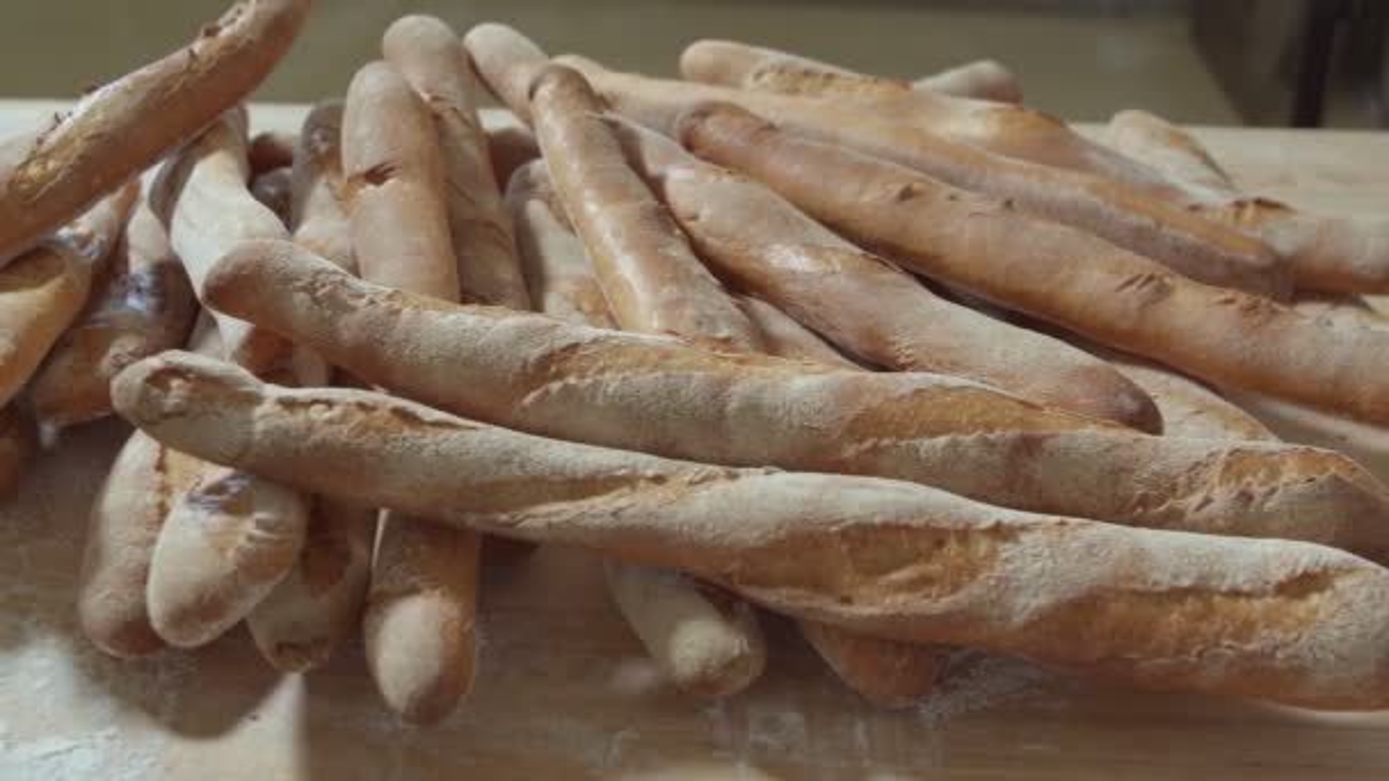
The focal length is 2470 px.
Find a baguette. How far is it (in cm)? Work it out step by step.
Pixel: (981, 174)
Edge pixels: (563, 58), (1282, 270)
Size in pixels = sqrt((1282 - 563)**2 + (270 - 58)**2) = 750 px
Physical size ~ 48.0 cm
Distance = focal length * physical size / size in pixels = 2470 * 48.0 / 750 = 158.1 cm
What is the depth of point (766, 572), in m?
1.26
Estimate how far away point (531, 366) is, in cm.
131.5
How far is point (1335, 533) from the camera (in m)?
1.29
